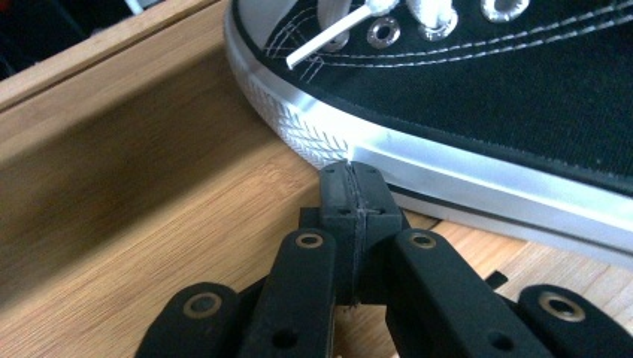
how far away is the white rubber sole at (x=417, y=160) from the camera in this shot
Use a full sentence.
The depth at the white rubber sole at (x=417, y=160) is 9.8 cm.
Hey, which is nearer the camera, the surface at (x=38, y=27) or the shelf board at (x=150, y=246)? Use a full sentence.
Of the surface at (x=38, y=27) and the shelf board at (x=150, y=246), the lower depth value goes to the shelf board at (x=150, y=246).
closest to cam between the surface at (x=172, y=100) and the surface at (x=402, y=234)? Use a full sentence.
Of the surface at (x=172, y=100) and the surface at (x=402, y=234), the lower depth value goes to the surface at (x=402, y=234).
